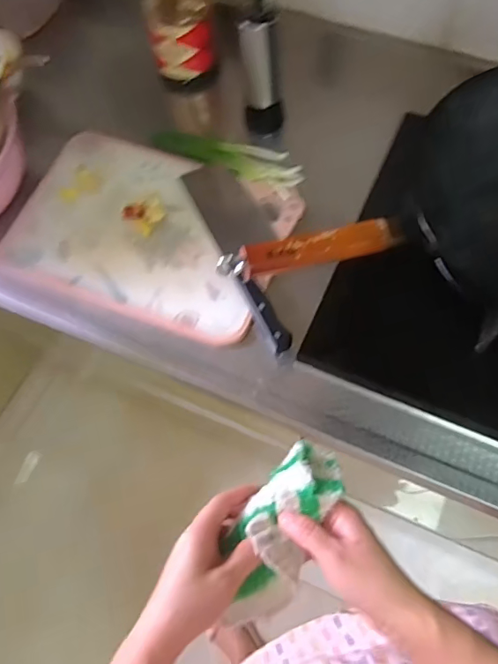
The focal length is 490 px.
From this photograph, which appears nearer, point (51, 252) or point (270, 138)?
point (51, 252)

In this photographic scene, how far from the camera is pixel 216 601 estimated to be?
33.8 centimetres

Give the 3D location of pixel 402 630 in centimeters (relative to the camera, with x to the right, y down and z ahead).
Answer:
(10.2, 19.9, 31.5)

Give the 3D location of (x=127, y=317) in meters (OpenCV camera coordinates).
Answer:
(-0.155, -0.018, 0.641)

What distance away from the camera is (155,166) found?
0.716 m

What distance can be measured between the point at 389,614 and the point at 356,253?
31.8cm

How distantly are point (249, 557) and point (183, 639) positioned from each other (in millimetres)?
68

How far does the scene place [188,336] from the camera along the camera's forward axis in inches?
24.70

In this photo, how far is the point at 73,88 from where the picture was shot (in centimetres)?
101.1

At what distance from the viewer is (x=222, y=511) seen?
0.389 m

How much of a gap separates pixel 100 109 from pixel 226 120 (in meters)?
0.324

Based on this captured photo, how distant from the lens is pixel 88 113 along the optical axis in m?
1.050

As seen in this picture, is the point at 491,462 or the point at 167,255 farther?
the point at 167,255

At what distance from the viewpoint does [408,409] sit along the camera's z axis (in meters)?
0.572

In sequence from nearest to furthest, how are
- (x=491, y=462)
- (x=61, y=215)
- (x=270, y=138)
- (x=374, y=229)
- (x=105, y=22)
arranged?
(x=374, y=229), (x=491, y=462), (x=61, y=215), (x=270, y=138), (x=105, y=22)

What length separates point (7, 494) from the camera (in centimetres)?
130.5

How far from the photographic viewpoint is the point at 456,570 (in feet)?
3.792

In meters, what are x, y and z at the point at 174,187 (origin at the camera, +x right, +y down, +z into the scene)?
(-0.104, -0.201, 0.711)

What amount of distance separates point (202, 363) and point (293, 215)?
234 millimetres

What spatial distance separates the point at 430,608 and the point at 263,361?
1.165ft

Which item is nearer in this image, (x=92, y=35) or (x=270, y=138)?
(x=270, y=138)

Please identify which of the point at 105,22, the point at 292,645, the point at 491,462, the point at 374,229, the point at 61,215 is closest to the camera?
the point at 374,229

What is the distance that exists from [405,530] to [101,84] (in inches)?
48.29
